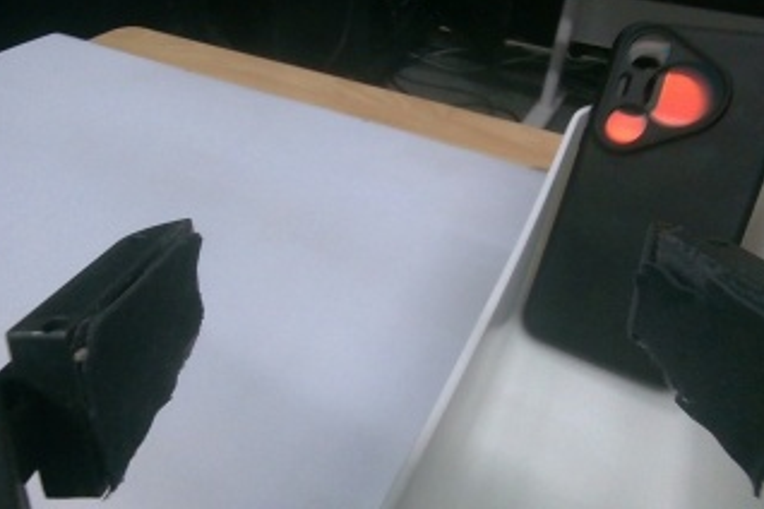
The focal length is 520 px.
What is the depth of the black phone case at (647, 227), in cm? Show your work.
True span ≈ 16.0 cm
Opposite edges: (599, 363), (717, 33)
Span in the image = sqrt((717 - 599)^2 + (363 - 33)^2) = 350 px
Distance from the camera = focal length * true span / span in the image = 520 * 16.0 / 350 = 23.8 cm
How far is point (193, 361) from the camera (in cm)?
25.8
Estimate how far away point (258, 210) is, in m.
0.348
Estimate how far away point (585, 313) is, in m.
0.251
